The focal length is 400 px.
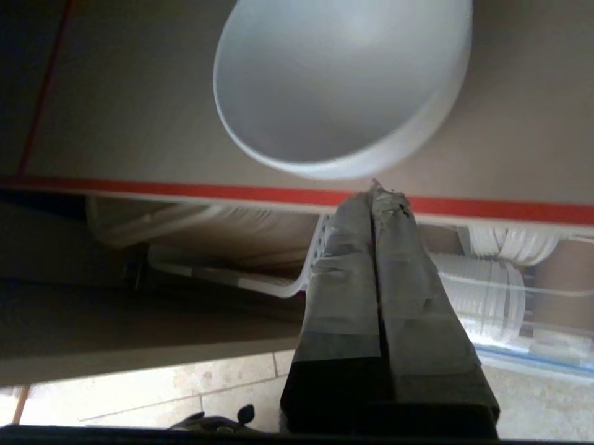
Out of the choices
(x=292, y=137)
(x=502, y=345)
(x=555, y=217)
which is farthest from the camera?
(x=502, y=345)

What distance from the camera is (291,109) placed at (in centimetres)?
20.5

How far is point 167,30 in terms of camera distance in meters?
0.315

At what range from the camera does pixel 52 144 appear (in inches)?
14.38

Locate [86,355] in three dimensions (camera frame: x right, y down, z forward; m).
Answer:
(-0.128, 0.082, 0.255)

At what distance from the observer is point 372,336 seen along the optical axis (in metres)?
0.081

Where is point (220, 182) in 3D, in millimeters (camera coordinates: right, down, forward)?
(-48, -26, 261)

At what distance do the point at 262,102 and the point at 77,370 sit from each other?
0.193 m

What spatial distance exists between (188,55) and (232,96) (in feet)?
0.423

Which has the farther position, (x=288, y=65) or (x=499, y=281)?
(x=499, y=281)

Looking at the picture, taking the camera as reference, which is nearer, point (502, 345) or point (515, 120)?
point (515, 120)

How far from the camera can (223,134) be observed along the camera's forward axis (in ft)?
0.875

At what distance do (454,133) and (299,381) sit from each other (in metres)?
0.157

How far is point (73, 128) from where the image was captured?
35.3 cm

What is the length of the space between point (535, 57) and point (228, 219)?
29.7 cm

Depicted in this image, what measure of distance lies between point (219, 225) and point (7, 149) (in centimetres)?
21.0

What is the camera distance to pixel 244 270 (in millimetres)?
590

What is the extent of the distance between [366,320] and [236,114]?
136 mm

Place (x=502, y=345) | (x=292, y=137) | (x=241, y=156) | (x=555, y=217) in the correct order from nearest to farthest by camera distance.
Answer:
(x=555, y=217), (x=292, y=137), (x=241, y=156), (x=502, y=345)

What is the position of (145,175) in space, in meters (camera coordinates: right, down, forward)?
(-0.109, -0.034, 0.299)

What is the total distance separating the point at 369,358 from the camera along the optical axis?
7.6 cm

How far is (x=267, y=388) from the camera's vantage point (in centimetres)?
76.0
